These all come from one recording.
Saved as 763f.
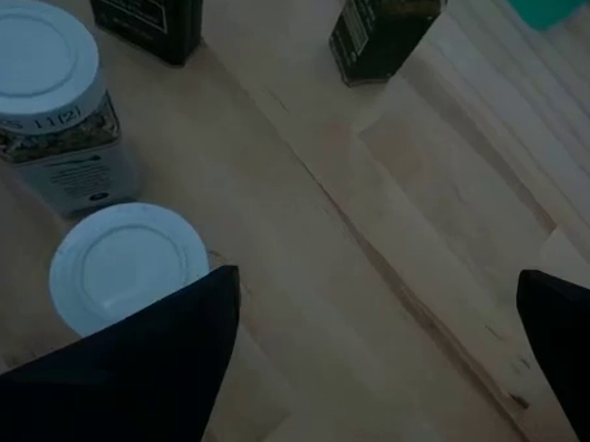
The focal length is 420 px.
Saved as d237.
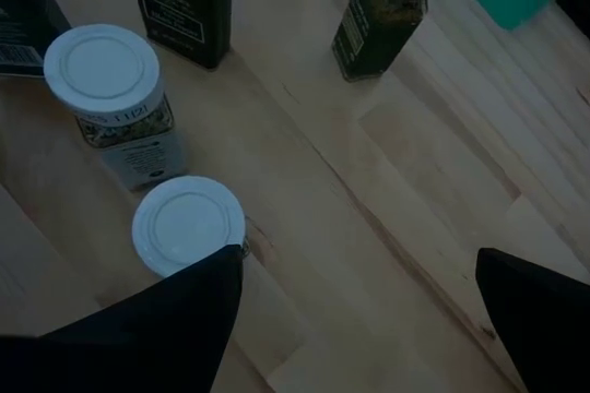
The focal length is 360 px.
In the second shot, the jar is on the left.
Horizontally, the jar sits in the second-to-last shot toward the left.
